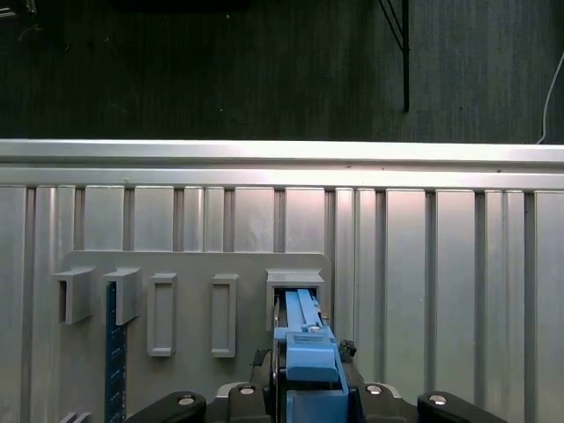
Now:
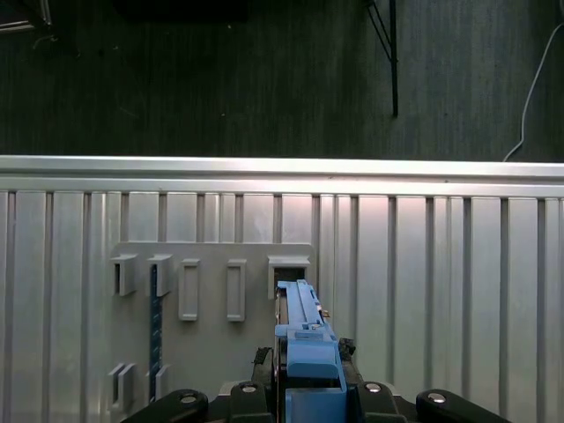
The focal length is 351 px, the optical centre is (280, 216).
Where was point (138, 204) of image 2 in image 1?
[97, 202]
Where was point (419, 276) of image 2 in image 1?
[466, 295]
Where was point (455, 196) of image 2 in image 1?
[512, 189]
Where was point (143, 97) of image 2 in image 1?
[135, 92]
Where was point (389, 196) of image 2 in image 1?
[427, 191]
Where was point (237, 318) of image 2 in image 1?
[225, 354]
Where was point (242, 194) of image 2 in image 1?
[234, 188]
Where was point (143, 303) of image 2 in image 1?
[100, 333]
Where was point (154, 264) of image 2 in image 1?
[113, 282]
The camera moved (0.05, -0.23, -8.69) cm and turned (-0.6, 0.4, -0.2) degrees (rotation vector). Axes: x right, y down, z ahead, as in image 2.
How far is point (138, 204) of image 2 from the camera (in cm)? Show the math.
Same point in image 1: (97, 202)
Lens distortion: small
Without the rotation = (97, 202) rotated by (0.6, -0.4, 0.2) degrees = (94, 198)
Disparity in x = 94 − 138 = -44 px
Pixels from centre = 94 − 280 = -186 px
Depth = (focal length × move right − pixels from centre × move ahead) / disparity = (351 × 0.05 − (-186) × (-8.69)) / (-44) = (17.55 − 1616.34) / (-44) = -1598.79 / (-44) = 36.3 cm
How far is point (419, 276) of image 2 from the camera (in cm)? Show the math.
Same point in image 1: (466, 295)
Lens distortion: small
Without the rotation = (466, 295) rotated by (0.6, -0.4, 0.2) degrees = (462, 292)
Disparity in x = 462 − 419 = 43 px
Pixels from centre = 462 − 280 = 182 px
Depth = (focal length × move right − pixels from centre × move ahead) / disparity = (351 × 0.05 − 182 × (-8.69)) / 43 = (17.55 − (-1581.58)) / 43 = 1599.13 / 43 = 37.2 cm
